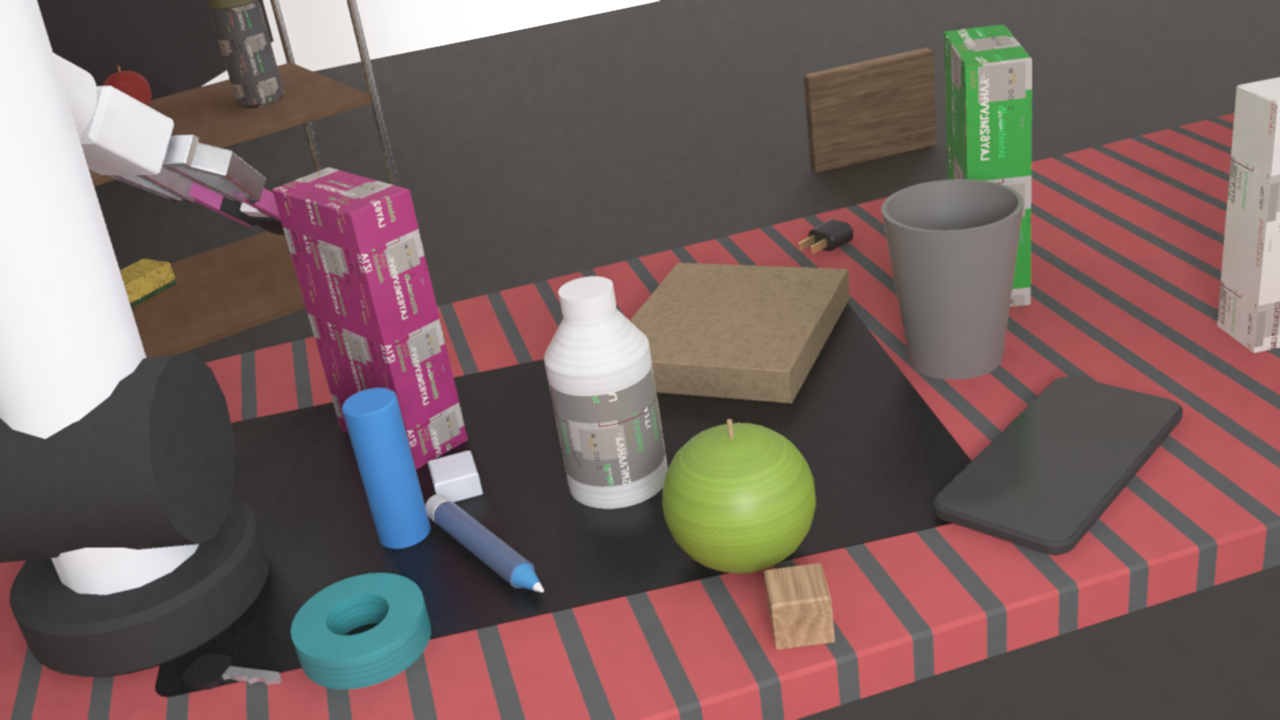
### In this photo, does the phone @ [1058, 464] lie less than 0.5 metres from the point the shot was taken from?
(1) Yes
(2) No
(2)

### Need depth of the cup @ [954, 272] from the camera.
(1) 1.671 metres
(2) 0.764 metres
(2)

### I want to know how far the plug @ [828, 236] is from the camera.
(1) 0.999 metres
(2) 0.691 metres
(1)

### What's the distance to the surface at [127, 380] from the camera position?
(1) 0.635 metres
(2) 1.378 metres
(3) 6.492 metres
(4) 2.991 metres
(1)

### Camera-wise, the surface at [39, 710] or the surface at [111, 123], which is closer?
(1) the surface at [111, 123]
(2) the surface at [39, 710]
(2)

